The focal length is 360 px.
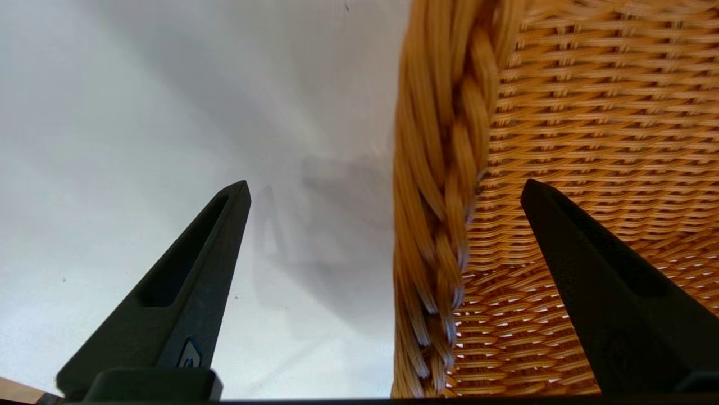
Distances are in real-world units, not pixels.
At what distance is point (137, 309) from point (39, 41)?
0.316 feet

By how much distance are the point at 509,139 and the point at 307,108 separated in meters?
0.08

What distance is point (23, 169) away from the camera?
0.418 ft

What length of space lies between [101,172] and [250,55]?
0.07 m

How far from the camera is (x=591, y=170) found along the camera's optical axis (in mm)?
165

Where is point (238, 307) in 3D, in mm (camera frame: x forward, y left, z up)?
(185, 65, -51)

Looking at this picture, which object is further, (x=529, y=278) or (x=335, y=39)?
(x=529, y=278)

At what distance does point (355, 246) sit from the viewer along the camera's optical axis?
0.18m

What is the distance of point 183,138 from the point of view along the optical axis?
134 millimetres

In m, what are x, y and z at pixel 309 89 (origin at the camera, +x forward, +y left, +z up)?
(0.134, 0.021, 0.043)

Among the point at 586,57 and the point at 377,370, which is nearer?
the point at 586,57

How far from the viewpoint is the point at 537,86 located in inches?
5.43

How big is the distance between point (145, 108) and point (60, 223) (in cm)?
6.1

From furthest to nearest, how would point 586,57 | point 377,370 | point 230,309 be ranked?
point 377,370, point 230,309, point 586,57

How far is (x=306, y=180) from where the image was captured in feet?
0.51

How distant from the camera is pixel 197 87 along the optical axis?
4.94 inches

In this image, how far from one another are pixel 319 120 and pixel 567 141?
0.10 meters

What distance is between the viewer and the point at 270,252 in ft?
0.56

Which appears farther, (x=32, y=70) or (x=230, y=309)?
(x=230, y=309)

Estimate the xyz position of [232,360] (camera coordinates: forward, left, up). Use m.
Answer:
(0.206, 0.076, -0.088)

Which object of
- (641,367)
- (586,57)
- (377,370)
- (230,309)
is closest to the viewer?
(641,367)

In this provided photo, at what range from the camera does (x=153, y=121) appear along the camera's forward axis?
128 mm

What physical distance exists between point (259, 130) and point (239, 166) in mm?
18
